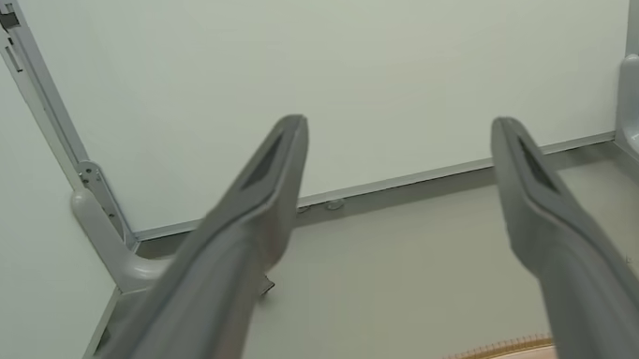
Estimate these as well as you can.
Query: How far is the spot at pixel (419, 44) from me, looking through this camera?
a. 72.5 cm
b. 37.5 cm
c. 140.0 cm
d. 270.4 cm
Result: a
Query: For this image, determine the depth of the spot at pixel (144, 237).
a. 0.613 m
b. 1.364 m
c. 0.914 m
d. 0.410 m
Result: c
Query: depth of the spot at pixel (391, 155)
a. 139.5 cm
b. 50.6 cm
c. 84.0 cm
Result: c
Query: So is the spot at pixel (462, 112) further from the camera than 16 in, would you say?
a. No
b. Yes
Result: b
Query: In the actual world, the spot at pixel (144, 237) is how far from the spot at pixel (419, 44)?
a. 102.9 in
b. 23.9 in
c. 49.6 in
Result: b
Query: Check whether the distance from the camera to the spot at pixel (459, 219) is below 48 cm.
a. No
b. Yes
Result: a
